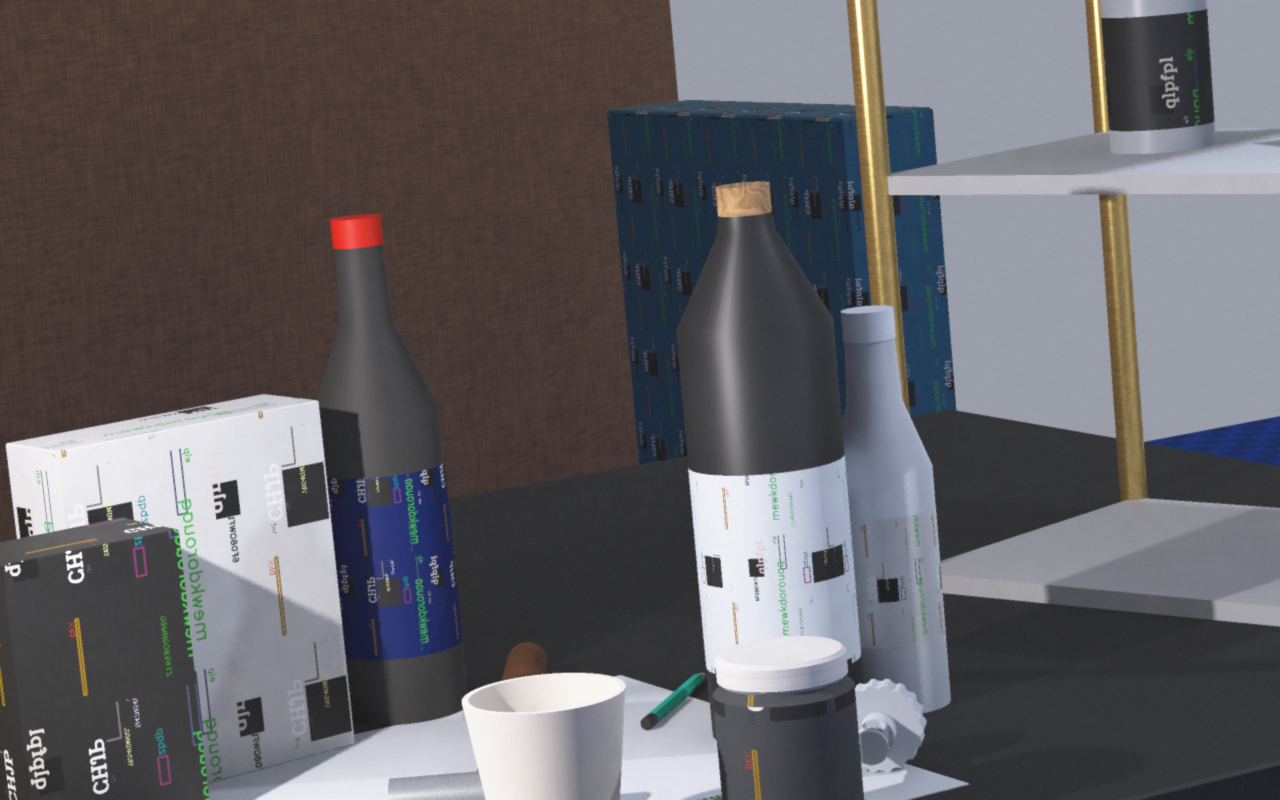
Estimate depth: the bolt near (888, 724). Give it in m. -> 1.82 metres
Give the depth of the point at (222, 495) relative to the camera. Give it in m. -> 1.94 metres
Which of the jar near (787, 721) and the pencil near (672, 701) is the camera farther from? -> the pencil
